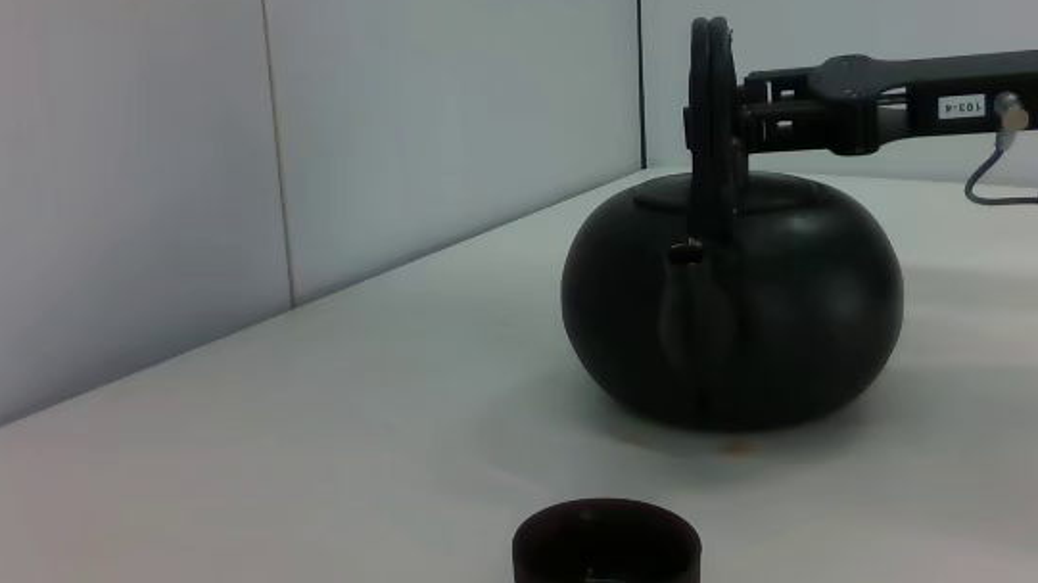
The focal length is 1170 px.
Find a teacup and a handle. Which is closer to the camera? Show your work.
Teacup: pixel (607, 568), depth ≈ 34.6 cm
Handle: pixel (707, 93), depth ≈ 43.0 cm
Comparison: 34.6 < 43.0
Answer: teacup
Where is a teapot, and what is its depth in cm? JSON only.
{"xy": [731, 303], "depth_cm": 41.5}
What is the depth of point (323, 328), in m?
0.626
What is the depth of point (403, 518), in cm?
40.7
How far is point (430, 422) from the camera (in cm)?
48.8
